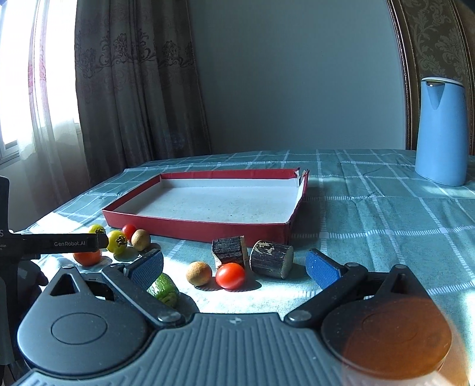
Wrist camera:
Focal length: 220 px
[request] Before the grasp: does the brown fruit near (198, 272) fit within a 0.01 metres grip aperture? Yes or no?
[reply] no
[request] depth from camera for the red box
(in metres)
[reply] roughly 0.364 metres
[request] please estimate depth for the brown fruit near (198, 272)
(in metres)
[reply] roughly 0.203 metres
